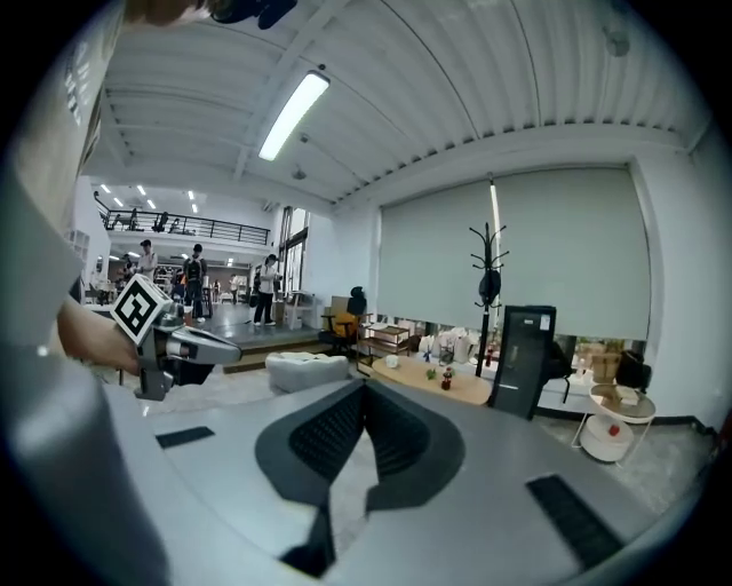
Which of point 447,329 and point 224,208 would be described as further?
point 224,208

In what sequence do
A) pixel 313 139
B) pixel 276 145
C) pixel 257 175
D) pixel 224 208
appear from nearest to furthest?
pixel 276 145 < pixel 313 139 < pixel 257 175 < pixel 224 208

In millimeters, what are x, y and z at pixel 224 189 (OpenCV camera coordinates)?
(-2326, -1690, 2026)

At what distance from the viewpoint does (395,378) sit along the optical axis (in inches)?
49.43

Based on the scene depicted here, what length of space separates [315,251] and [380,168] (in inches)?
93.72

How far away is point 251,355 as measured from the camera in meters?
2.188

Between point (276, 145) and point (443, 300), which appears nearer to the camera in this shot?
point (276, 145)

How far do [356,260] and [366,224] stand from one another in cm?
62.3

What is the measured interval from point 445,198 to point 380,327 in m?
1.911

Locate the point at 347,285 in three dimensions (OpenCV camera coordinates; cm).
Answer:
(-40.0, -16.0, 303.8)

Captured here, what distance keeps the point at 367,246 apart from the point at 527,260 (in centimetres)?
216.6

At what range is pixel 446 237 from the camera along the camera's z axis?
6.659ft

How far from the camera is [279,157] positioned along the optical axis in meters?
1.861

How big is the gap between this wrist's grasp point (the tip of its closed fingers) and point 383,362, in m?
1.572

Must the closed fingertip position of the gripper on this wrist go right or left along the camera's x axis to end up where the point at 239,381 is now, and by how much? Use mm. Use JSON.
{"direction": "left", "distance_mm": 1498}

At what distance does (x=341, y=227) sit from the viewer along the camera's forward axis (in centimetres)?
323.9

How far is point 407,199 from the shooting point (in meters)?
2.441

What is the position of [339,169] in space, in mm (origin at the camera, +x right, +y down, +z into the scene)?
(-459, -1878, 2249)

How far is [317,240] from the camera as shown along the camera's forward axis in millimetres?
3854

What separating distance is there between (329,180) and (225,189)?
1735 mm

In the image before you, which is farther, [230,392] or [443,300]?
[443,300]

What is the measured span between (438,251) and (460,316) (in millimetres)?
866

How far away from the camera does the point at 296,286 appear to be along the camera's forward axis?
533.6 cm

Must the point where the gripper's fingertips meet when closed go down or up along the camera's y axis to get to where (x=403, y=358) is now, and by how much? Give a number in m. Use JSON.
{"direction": "down", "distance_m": 0.598}

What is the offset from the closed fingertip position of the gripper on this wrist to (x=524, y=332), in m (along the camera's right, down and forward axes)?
(1.135, 0.223, 0.887)

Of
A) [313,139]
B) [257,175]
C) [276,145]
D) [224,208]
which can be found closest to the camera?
[276,145]

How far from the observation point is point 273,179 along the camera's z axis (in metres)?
2.349
